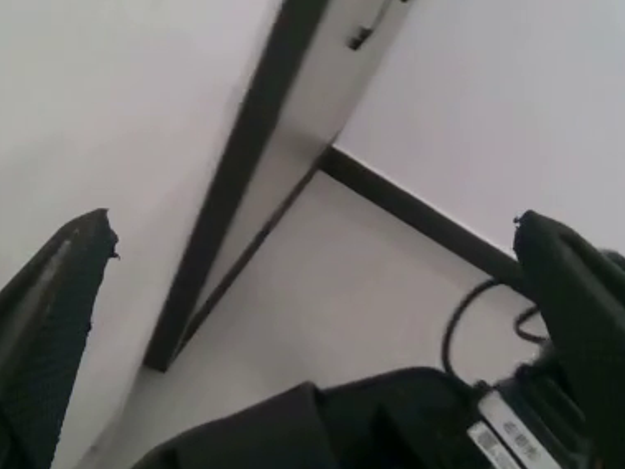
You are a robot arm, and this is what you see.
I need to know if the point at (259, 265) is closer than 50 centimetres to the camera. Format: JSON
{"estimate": false}
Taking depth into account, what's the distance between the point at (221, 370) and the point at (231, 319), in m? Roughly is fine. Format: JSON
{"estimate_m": 0.11}
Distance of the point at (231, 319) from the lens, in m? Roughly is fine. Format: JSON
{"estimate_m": 0.98}
